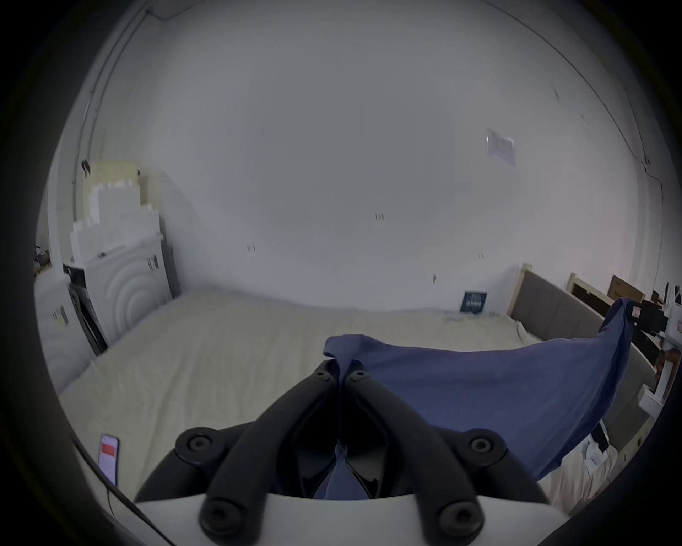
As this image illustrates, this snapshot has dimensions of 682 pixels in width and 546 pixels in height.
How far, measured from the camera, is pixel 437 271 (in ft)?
3.276

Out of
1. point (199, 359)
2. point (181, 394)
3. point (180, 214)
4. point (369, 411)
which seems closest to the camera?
point (369, 411)

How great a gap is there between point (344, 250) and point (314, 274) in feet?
0.661

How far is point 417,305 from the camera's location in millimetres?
1072

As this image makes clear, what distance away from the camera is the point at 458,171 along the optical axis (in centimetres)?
81.1

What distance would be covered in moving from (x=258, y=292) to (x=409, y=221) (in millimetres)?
896

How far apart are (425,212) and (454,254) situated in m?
0.281

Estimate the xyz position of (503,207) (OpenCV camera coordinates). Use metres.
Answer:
(0.907, -0.373, 0.848)

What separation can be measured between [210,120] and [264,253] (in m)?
0.856

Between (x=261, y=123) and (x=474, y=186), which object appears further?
(x=474, y=186)

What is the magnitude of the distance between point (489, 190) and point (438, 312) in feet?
2.393

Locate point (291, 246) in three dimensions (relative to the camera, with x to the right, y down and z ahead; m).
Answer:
(-0.254, -0.136, 0.988)

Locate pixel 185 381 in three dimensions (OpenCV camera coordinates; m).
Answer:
(-0.490, 0.340, 0.447)

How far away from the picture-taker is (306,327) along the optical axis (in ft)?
2.756

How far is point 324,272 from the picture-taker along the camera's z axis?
1.027m

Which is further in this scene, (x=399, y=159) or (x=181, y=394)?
(x=399, y=159)

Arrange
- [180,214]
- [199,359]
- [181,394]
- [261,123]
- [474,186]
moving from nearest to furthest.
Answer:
[181,394] < [199,359] < [261,123] < [474,186] < [180,214]

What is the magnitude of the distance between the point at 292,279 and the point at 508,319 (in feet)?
4.173

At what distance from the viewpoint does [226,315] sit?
829mm

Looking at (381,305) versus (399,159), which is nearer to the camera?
(399,159)

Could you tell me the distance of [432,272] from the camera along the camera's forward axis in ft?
3.285

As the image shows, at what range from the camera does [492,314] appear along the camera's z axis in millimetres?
991

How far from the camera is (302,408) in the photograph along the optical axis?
65mm
